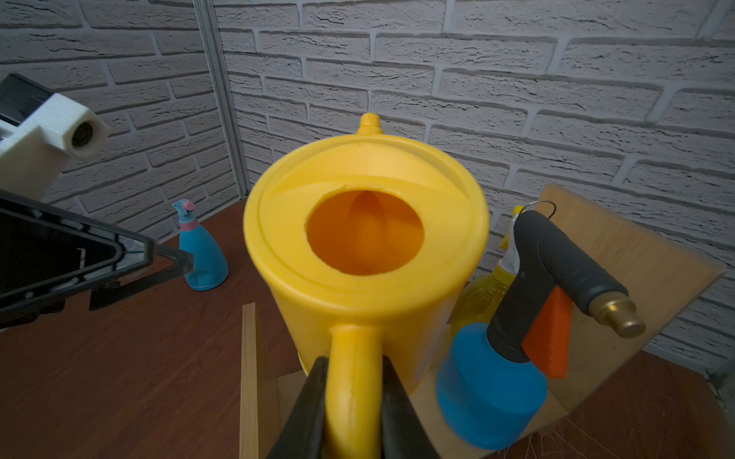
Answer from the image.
From where this photo was taken, how far away is point (176, 356)? Roughly is fine. Tell me briefly.
Along the camera's viewing axis, point (176, 356) is 44 cm out.

what's the real distance point (457, 31) to point (574, 170)
Roughly is fine. Tell me briefly.
The Euclidean distance from point (457, 31) to point (574, 170) measures 30 cm.

What is the depth value of point (457, 31)? Roughly is fine. Tell me briefly.
Relative to the camera, point (457, 31) sits at a depth of 44 cm.

Find the depth of point (576, 394). Roughly is fine. Tell me briefly.
Point (576, 394) is at a depth of 31 cm.

is point (87, 439) further away than 81 cm from cam
(yes/no)
No

